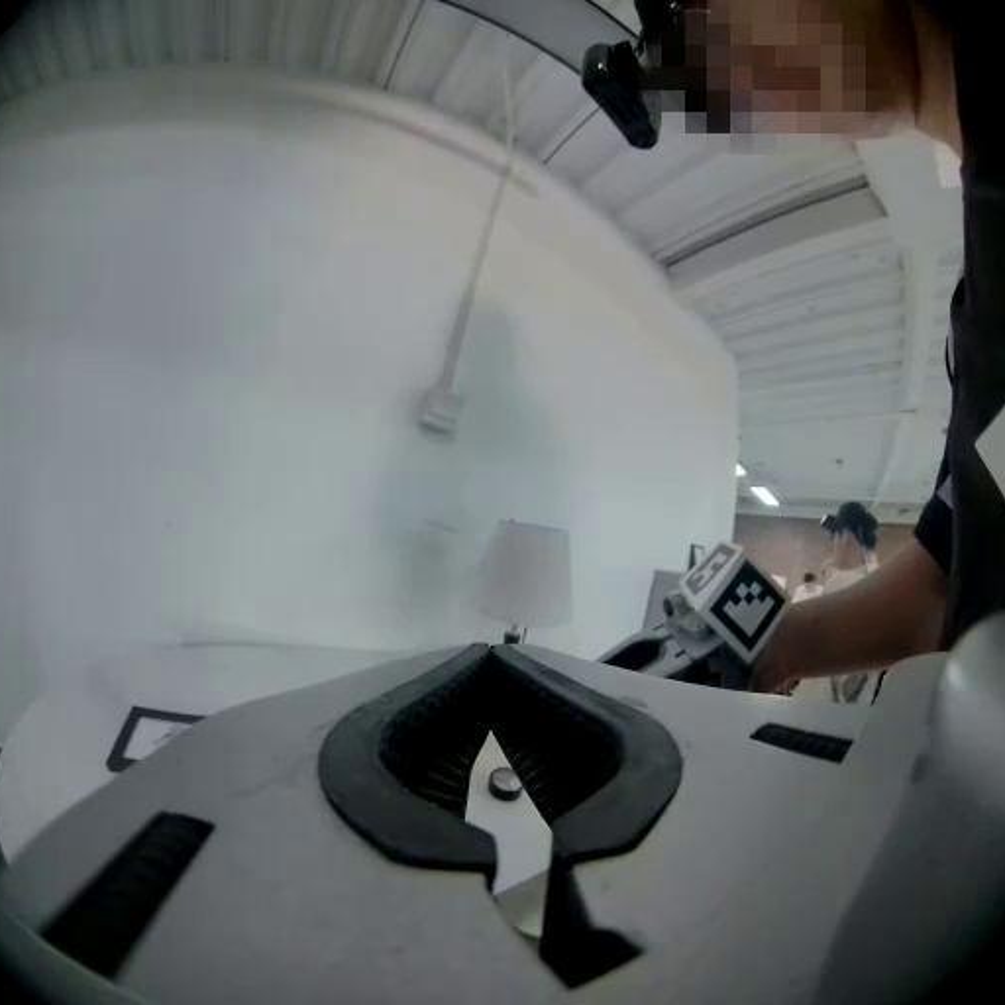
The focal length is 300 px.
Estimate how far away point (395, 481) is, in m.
0.649
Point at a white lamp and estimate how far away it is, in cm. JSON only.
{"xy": [525, 570], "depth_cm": 50.2}
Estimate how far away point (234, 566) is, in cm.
49.6
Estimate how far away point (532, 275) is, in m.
0.807
